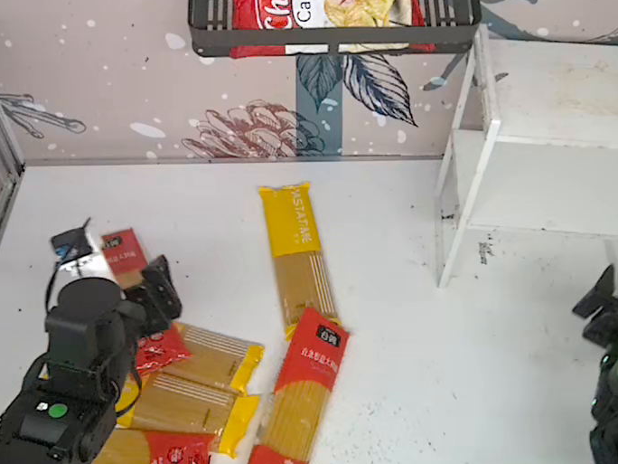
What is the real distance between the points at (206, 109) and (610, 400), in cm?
80.6
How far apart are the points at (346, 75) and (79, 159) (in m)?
0.540
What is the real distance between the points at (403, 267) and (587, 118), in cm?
38.2
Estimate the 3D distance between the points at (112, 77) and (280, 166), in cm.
34.9
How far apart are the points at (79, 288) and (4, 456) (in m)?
0.154
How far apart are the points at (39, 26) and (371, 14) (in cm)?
54.7
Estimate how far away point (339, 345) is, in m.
0.955
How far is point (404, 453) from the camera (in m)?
0.883
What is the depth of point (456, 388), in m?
0.934
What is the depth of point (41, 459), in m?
0.534
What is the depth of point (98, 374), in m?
0.595
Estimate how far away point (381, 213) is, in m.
1.147
